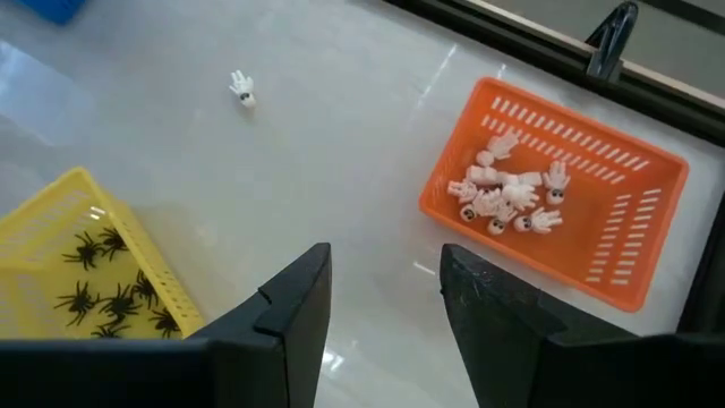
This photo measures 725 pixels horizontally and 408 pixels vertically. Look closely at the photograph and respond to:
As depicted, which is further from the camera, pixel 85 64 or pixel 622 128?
pixel 85 64

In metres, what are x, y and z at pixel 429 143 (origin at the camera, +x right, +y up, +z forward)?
(0.060, 0.051, 0.316)

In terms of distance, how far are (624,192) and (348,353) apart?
0.247m

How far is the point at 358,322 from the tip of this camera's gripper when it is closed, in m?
0.192

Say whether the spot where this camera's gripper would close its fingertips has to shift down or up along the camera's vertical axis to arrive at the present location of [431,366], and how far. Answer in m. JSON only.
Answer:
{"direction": "down", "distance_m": 0.105}

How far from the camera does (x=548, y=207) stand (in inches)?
11.56

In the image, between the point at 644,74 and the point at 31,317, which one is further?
the point at 644,74

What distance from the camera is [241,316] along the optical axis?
0.065m

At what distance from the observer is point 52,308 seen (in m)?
0.290

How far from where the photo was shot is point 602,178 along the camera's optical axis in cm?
29.3

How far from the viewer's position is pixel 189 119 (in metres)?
0.330

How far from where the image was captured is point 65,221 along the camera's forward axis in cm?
28.7

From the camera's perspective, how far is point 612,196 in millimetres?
292

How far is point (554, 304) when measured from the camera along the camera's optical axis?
7.0cm

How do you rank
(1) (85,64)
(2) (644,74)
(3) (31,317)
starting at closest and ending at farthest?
(3) (31,317)
(2) (644,74)
(1) (85,64)

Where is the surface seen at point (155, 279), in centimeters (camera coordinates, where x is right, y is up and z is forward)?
(-13.7, -5.1, 24.6)

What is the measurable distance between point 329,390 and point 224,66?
0.293 meters

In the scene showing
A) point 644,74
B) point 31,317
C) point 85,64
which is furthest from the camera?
point 85,64

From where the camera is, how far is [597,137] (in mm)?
260

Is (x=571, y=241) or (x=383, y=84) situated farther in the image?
(x=383, y=84)

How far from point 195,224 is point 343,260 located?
12.8 cm

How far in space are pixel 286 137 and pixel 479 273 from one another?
264 mm

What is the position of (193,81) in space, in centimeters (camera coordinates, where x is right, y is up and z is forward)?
(-15.4, 11.3, 33.8)

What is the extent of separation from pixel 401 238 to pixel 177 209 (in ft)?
0.624

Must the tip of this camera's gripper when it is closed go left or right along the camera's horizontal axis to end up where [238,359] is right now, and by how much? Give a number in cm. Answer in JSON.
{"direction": "left", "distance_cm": 2.4}

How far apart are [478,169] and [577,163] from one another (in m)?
0.080

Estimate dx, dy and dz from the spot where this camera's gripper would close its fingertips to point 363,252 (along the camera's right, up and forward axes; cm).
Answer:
(-0.8, -2.1, 18.9)
